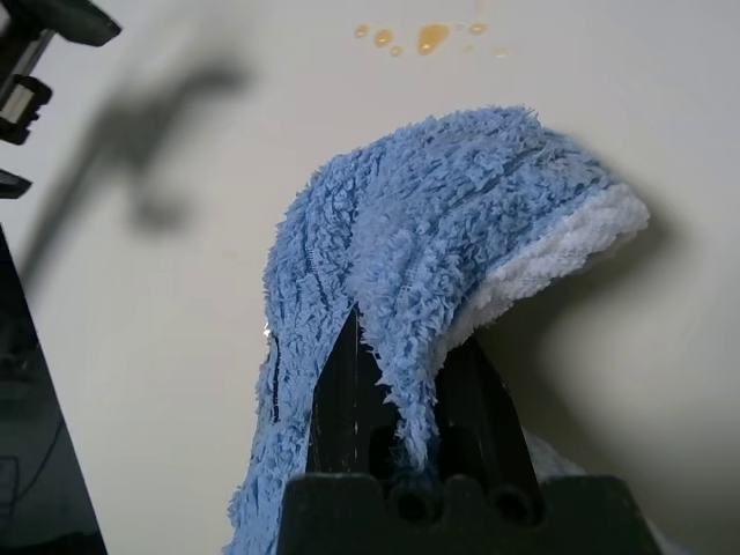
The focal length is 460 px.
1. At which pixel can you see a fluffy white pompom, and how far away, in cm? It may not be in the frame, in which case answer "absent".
absent
2. Of the rag at pixel 428,232 and the spot at 345,487, which has the smaller depth? It may not be in the frame, in which case answer "absent".
The spot at 345,487
